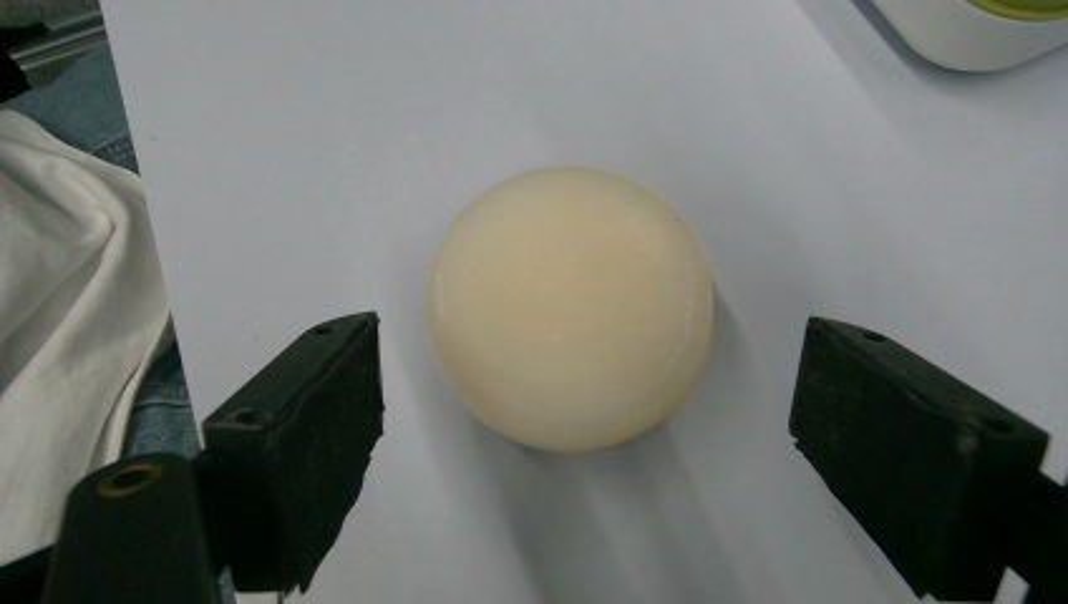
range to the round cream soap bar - 11.5 cm.
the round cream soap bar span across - 6.1 cm.
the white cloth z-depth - 24.5 cm.
